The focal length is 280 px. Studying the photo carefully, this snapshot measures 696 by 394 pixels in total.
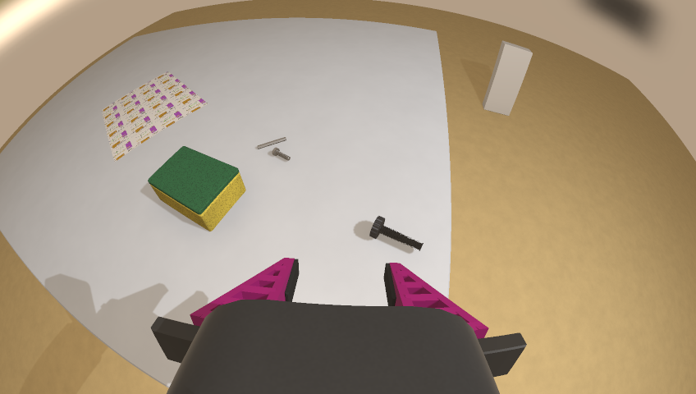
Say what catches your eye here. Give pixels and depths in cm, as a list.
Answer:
- sponge [198,186]: 29.1 cm
- bolt [391,233]: 28.7 cm

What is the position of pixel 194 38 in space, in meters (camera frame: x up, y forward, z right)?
(0.554, 0.778, -0.537)

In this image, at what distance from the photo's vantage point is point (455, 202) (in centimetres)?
114.0

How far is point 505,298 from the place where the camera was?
0.863m

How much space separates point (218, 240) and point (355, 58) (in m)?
0.502

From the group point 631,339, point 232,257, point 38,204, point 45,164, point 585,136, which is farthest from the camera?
point 585,136

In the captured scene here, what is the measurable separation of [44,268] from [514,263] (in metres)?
1.323

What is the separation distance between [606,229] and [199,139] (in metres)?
1.733

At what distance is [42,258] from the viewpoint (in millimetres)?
247

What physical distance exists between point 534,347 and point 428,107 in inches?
34.96

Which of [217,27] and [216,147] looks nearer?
[216,147]

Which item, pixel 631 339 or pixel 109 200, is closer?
pixel 109 200

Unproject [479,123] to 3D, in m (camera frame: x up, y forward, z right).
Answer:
(0.438, 1.523, 0.785)

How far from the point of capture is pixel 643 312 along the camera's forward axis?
72.9 centimetres

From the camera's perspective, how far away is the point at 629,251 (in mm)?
944

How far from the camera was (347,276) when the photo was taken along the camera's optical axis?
0.894 ft

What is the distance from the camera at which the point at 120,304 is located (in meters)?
0.231

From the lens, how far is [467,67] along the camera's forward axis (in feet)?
6.740
